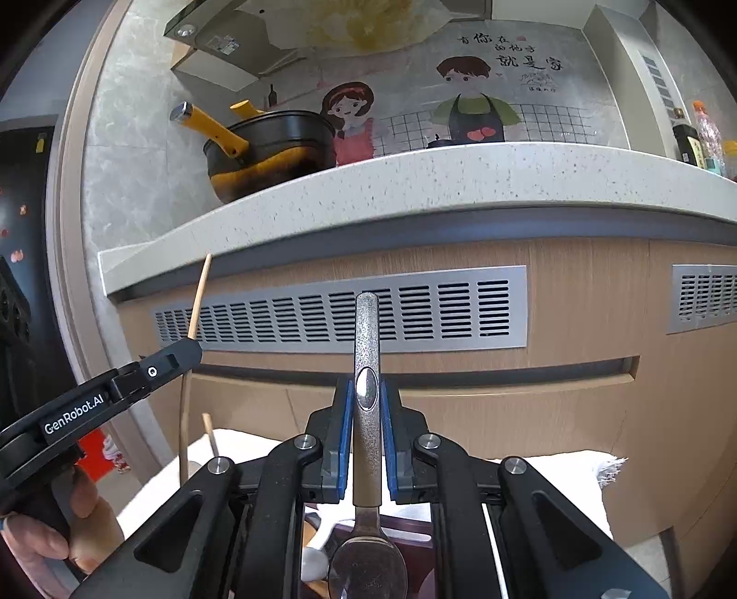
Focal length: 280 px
does the cabinet vent at (341, 314) sit closer to the lens than the point at (407, 526) does
Yes or no?
No.
What's the spatial distance between the cabinet vent at (341, 314) and the metal spoon at (366, 369)? Roughly is fine.
Approx. 0.17 metres.
Could you figure out which of the point at (392, 74) and the point at (599, 331) is farther away?
The point at (392, 74).
How far away does the metal spoon at (366, 369) sit from the point where this was shot? Roughly is fine.
Approx. 0.13 metres.
